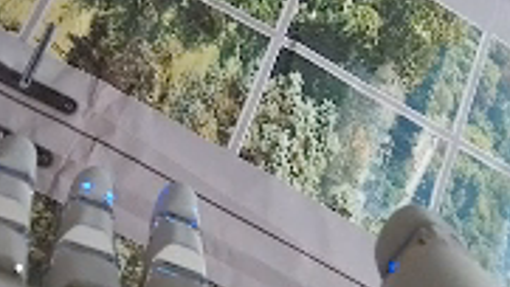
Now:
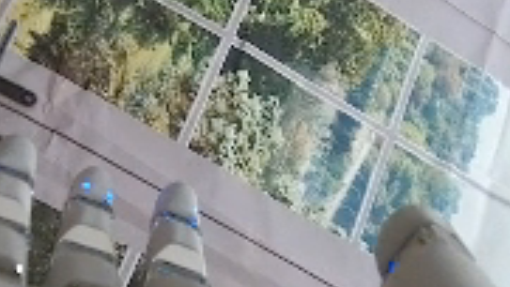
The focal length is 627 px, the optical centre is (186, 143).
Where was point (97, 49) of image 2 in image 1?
[139, 52]
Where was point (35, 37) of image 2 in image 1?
[74, 41]
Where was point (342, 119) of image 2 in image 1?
[402, 123]
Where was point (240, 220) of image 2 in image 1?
[296, 234]
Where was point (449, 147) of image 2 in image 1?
out of view
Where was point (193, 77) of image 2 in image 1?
[241, 80]
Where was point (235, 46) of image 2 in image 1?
[285, 46]
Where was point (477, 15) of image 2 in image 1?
out of view
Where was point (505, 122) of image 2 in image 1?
out of view
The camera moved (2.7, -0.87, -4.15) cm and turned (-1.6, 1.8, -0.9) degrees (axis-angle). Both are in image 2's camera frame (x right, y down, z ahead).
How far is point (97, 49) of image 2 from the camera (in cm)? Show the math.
Same point in image 1: (139, 52)
Lens distortion: small, but non-square pixels can throw off triangulation
Depth by eye ~ 58.7 cm
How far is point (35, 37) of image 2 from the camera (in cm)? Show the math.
Same point in image 1: (74, 41)
Lens distortion: small, but non-square pixels can throw off triangulation
Depth by eye ~ 57.4 cm
